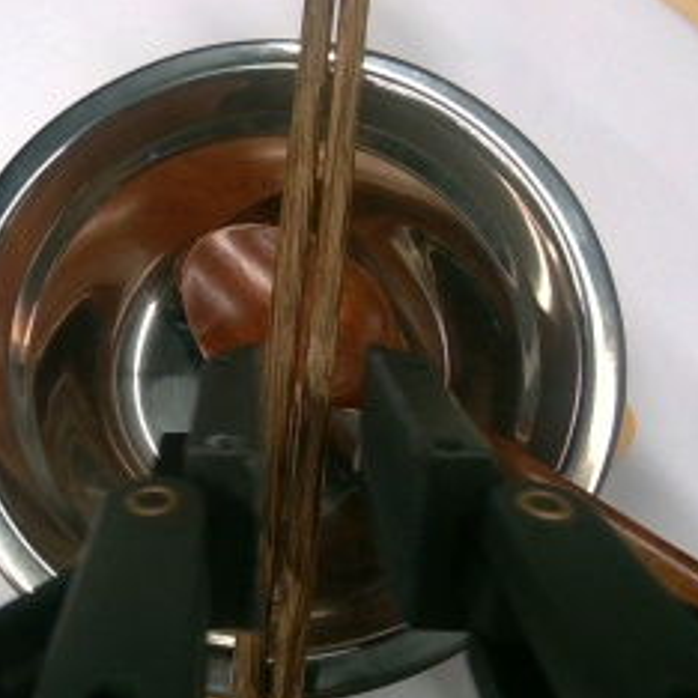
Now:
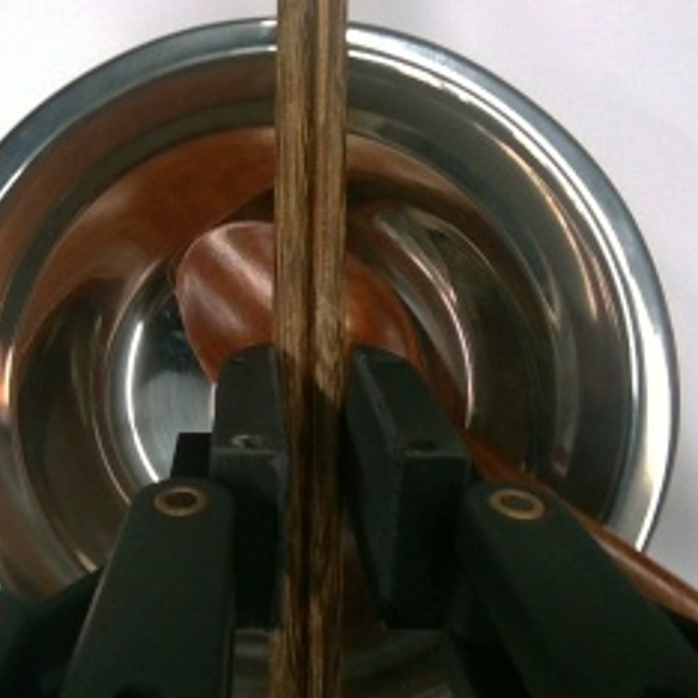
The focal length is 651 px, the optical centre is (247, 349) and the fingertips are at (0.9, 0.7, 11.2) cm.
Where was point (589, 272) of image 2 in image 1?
[556, 282]
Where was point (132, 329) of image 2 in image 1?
[138, 318]
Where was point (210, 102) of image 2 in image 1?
[218, 113]
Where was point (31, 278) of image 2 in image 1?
[47, 270]
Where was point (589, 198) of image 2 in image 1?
[560, 217]
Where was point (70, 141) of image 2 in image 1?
[88, 144]
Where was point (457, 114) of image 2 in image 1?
[453, 138]
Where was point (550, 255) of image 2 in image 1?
[523, 264]
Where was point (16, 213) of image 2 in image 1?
[36, 208]
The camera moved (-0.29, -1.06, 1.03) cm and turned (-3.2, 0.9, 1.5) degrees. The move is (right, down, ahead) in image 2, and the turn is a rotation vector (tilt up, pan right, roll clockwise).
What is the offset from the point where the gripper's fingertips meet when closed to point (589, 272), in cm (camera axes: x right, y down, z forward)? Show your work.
Match in image 1: (556, 282)
Lens distortion: small
Without the rotation = (556, 282) rotated by (3.2, -0.9, -1.5) degrees = (544, 238)
Shift in x = 544 - 589 = -45 px
Pixels from centre = 544 - 247 = 297 px
Depth = (focal length * move right - pixels from centre * move ahead) / shift = (651 * (-0.29) - 297 * 1.03) / (-45) = (-188.79 - 305.91) / (-45) = -494.7 / (-45) = 11.0 cm
Right of the camera = (x - centre x) * depth / focal length = (589 - 247) * 11.0 / 651 = 5.8 cm
Down from the camera = (y - centre y) * depth / focal length = (272 - 349) * 11.0 / 651 = -1.3 cm
Offset = (right, down, depth) - fingertips = (5.8, -1.3, 11.0) - (0.9, 0.7, 11.2) = (4.9, -2.0, -0.2) cm
Would the fingertips close on that exact spot? no
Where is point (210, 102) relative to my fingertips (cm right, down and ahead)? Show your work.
Match in image 1: (218, 113)
Lens distortion: small
Without the rotation = (218, 113) rotated by (3.2, -0.9, -1.5) degrees = (200, 72)
Shift in y = 72 - 102 = -30 px
Pixels from centre = 72 - 349 = -277 px
Depth = (focal length * move down - pixels from centre * move ahead) / shift = (651 * (-1.06) - (-277) * 1.03) / (-30) = (-690.06 - (-285.31)) / (-30) = -404.75 / (-30) = 13.5 cm
Right of the camera = (x - centre x) * depth / focal length = (210 - 247) * 13.5 / 651 = -0.8 cm
Down from the camera = (y - centre y) * depth / focal length = (102 - 349) * 13.5 / 651 = -5.1 cm
Offset = (right, down, depth) - fingertips = (-0.8, -5.1, 13.5) - (0.9, 0.7, 11.2) = (-1.7, -5.8, 2.3) cm
Would the fingertips close on that exact spot? no
